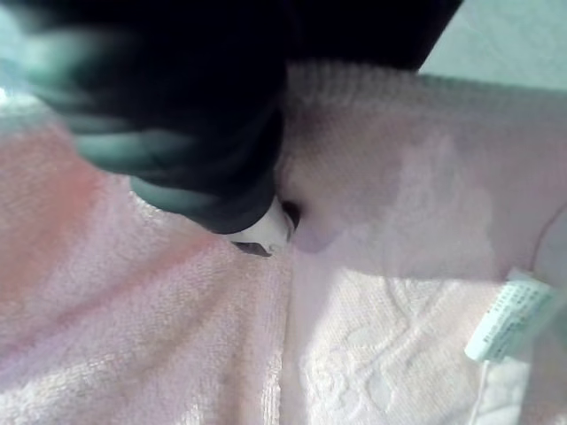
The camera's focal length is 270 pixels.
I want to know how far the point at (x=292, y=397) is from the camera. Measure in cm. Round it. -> 15 centimeters
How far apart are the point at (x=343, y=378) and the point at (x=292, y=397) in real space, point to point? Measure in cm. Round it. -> 3 centimeters
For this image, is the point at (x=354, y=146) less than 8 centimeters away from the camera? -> no
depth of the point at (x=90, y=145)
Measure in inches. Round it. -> 2 inches
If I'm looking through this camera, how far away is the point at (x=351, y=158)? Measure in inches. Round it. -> 5 inches
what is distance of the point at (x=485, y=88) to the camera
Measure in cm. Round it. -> 12 centimeters
